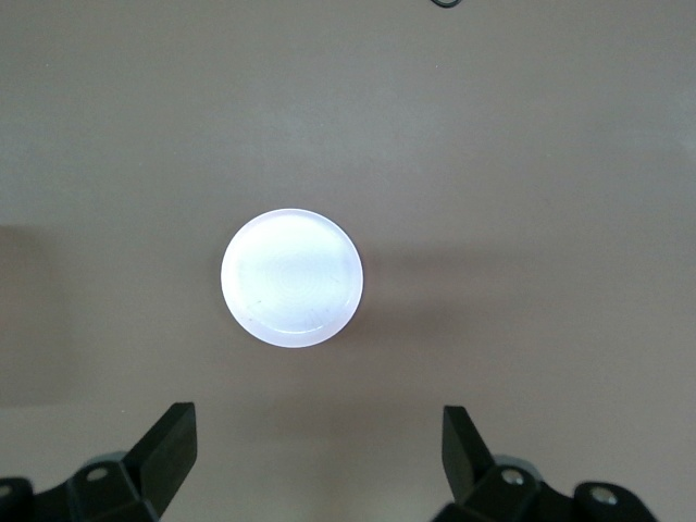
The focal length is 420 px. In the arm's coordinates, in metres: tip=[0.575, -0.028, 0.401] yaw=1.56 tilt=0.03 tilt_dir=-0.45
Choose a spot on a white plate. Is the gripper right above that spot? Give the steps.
White plate: pixel (290, 276)
Spot straight below the gripper: (343, 266)
Gap right in the image ~ -0.069 m
Gap up in the image ~ -0.015 m
Image right, in the arm's axes = (cos(yaw), sin(yaw)) = (cos(1.56), sin(1.56)) = (0.011, 1.000)
Image up, in the arm's axes = (-sin(yaw), cos(yaw)) = (-1.000, 0.011)
Move = gap right * image right + gap up * image up = -0.069 * (0.011, 1.000) + (-0.015) * (-1.000, 0.011) = (0.014, -0.069) m
Target = tip + move = (0.575, -0.028) + (0.014, -0.069) = (0.589, -0.097) m
Length of the move = sqrt(0.014**2 + (-0.069)**2) = 0.070 m
Lined up (within 0.02 m)? 0.070 >= 0.02, so no
